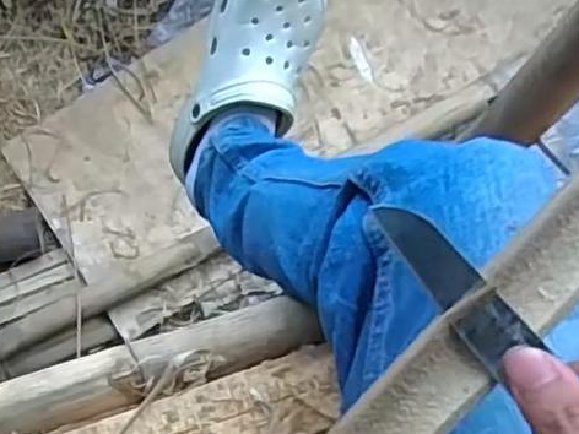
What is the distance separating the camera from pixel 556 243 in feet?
0.988

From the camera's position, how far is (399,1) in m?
1.428

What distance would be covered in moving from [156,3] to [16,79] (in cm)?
28.9

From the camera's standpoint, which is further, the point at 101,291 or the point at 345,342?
the point at 101,291

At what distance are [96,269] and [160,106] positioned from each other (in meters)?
0.300

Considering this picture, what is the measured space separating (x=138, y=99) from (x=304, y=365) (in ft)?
2.824

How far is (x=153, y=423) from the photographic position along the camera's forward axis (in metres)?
0.503

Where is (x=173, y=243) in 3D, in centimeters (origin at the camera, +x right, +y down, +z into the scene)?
(-18.7, 4.0, 121.1)

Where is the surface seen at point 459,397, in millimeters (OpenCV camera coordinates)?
(58, 66, 296)

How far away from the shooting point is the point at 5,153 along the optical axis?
3.980 feet

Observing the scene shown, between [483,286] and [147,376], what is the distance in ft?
0.936

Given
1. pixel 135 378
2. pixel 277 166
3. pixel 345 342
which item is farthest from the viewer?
pixel 277 166

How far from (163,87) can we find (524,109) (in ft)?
2.777

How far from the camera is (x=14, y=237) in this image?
113.2cm

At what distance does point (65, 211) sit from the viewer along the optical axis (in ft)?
4.003

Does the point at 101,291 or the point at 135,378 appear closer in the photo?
the point at 135,378

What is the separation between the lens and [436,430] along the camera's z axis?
11.56 inches

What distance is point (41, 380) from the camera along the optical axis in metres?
0.497

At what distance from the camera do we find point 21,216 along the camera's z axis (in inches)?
45.75

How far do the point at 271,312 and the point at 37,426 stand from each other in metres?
0.184

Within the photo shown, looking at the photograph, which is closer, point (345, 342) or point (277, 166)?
point (345, 342)

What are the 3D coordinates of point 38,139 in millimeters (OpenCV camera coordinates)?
(-420, -138, 1235)

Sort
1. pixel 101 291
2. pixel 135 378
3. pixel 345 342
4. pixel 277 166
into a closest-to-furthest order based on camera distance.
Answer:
pixel 345 342, pixel 135 378, pixel 277 166, pixel 101 291
